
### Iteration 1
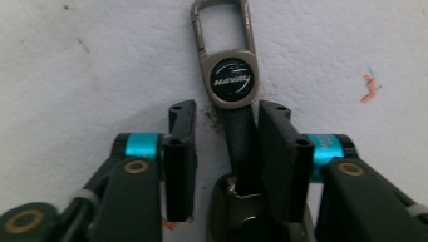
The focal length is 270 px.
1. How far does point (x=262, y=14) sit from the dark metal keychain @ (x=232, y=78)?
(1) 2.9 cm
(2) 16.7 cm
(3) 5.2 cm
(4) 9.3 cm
(1)
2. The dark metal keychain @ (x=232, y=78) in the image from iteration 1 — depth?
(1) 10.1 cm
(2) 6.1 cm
(1)
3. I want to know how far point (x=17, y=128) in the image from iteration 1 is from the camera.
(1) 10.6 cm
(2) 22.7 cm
(1)

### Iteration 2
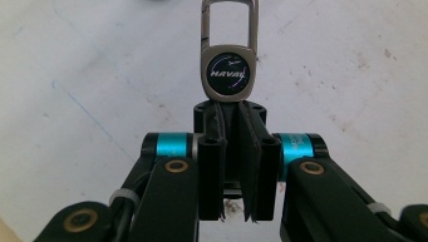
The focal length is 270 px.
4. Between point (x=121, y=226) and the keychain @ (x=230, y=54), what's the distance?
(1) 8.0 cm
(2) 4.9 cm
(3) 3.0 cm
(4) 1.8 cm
(1)
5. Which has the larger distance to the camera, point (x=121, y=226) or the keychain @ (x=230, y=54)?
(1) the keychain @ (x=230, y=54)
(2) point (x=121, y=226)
(1)

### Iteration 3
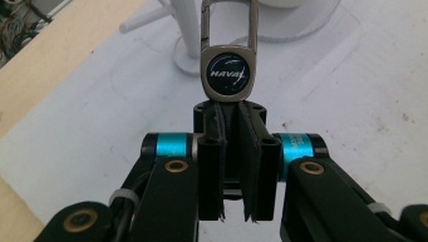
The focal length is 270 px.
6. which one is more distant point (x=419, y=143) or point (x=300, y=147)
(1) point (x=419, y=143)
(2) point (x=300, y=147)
(1)
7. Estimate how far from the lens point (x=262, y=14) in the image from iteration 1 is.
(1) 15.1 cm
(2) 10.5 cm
(2)
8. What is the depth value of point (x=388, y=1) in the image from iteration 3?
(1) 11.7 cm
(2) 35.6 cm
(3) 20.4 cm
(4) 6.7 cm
(2)
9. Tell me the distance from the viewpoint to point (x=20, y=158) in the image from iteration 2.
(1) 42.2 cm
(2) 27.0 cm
(2)
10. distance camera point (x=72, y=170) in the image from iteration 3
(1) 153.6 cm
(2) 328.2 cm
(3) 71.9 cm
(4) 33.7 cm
(4)
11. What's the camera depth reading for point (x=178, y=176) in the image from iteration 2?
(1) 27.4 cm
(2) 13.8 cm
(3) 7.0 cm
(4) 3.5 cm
(3)
